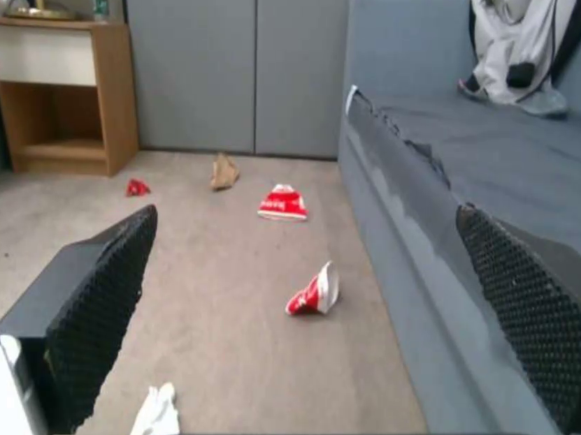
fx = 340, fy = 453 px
The 3D distance between the point at (501, 61) and the point at (492, 371) comes to 110.7 cm.
The depth of the point at (492, 371) is 43.0 cm.
Looking through the camera, the point at (231, 251) is about 99.5 cm away.
The picture puts the point at (82, 229) at a depth of 106.3 cm.
In the comparison between the point at (329, 323) and the point at (282, 46), the closer to the camera is the point at (329, 323).
